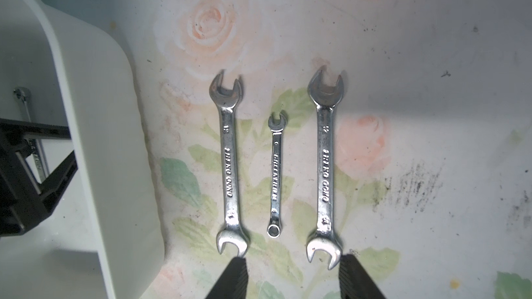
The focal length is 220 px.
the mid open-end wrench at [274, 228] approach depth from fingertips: 3 in
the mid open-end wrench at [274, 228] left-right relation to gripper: Left
